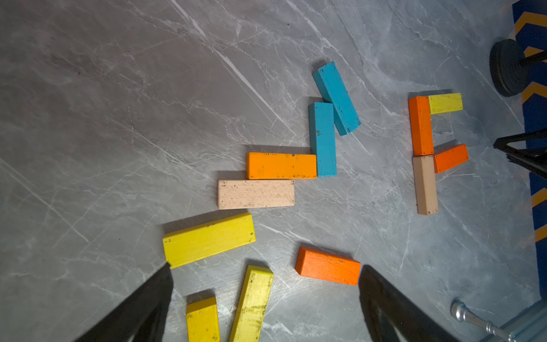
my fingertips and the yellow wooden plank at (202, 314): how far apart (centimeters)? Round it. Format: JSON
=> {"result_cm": 14}
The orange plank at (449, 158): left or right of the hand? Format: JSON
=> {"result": "right"}
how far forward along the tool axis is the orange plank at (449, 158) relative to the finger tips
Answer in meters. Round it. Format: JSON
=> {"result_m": 0.23}
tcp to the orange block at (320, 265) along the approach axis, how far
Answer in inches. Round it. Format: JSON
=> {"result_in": 4}
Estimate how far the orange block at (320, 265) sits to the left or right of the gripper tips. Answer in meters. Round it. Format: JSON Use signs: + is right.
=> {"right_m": 0.06}
